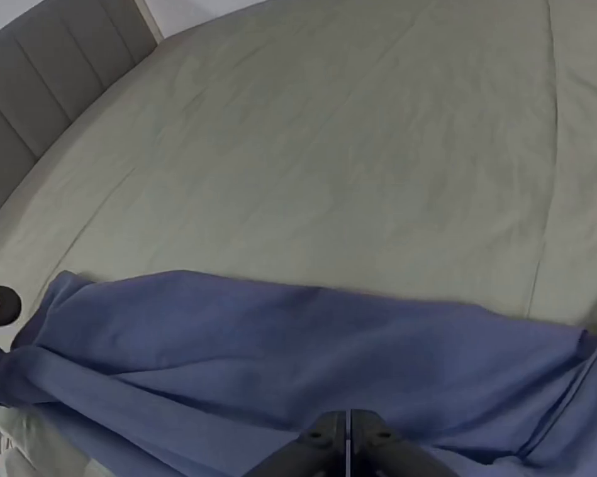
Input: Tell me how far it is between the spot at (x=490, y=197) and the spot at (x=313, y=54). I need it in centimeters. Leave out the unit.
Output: 38.8
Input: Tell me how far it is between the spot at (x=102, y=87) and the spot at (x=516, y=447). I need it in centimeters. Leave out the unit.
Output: 120.8
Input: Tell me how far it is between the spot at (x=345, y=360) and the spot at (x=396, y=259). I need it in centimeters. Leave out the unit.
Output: 7.9
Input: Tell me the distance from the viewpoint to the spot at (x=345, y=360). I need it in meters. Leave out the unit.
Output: 0.189
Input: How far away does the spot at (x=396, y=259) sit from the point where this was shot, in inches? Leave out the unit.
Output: 9.1
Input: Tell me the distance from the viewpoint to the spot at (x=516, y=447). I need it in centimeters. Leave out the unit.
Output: 13.0
